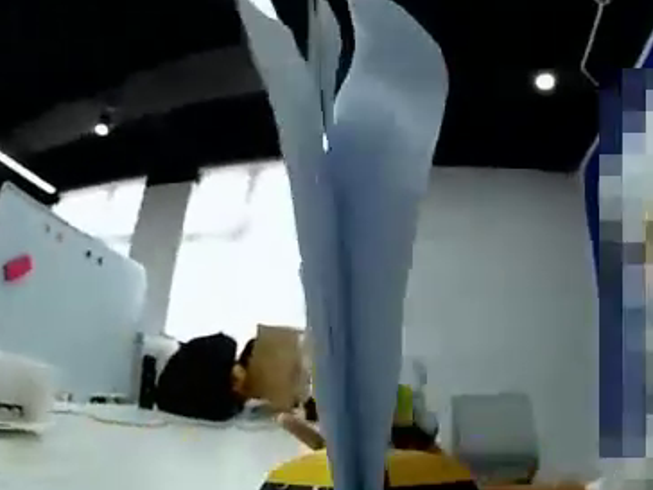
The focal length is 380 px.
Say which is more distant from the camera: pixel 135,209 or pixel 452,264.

Farther: pixel 135,209

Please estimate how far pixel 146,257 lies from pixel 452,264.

Roughly 2.77 metres.

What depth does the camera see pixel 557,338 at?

The camera is 2.27 metres from pixel 557,338.

